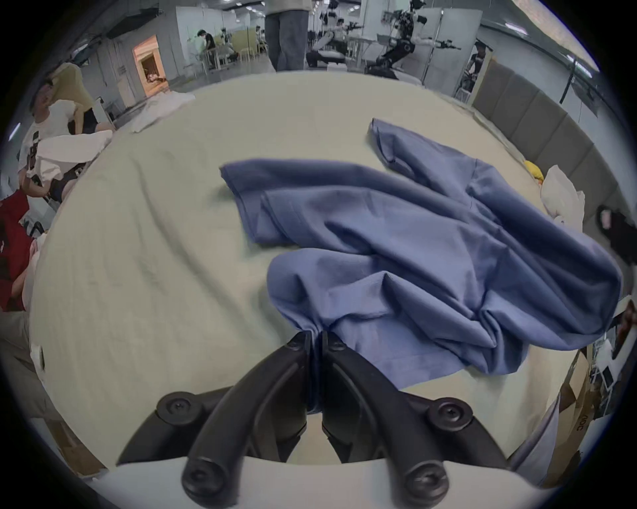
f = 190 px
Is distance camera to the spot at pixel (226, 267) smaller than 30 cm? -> Yes
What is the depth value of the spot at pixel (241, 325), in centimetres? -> 13.6 cm
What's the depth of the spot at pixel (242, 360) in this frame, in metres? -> 0.125 m
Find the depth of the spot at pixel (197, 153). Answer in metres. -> 0.227 m
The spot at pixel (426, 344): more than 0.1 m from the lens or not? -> Yes
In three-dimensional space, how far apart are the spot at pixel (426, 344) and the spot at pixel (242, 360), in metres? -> 0.165 m
